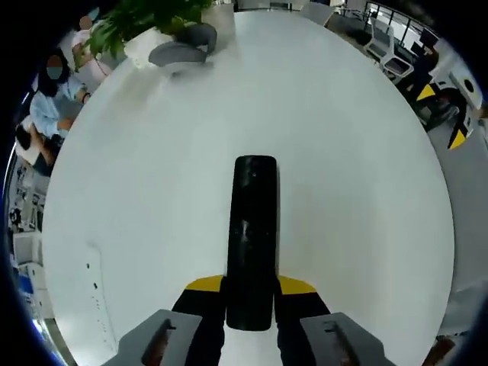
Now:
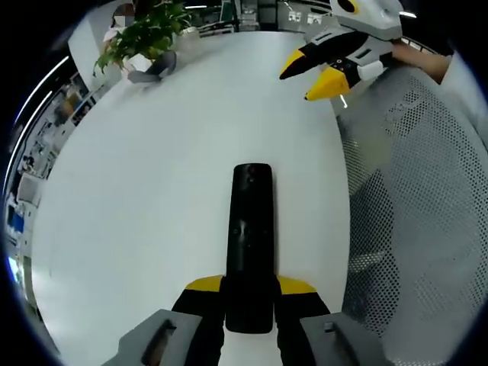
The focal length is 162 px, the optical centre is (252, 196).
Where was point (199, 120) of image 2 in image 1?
[364, 137]
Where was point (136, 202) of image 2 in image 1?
[364, 262]
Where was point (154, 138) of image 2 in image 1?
[325, 163]
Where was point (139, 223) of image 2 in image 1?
[376, 279]
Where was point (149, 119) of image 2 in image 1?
[270, 123]
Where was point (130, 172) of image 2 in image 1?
[326, 228]
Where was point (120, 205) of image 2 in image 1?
[338, 280]
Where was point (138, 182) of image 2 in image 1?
[353, 238]
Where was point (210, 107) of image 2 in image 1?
[360, 119]
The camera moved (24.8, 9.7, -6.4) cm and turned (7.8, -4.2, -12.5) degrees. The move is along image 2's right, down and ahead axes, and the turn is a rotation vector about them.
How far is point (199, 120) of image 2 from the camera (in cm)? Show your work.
Match in image 1: (364, 137)
Lens distortion: too large to triangulate
Estimated depth ≈ 21.9 cm
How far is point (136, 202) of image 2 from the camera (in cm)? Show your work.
Match in image 1: (364, 262)
Lens distortion: too large to triangulate
Estimated depth ≈ 16.6 cm
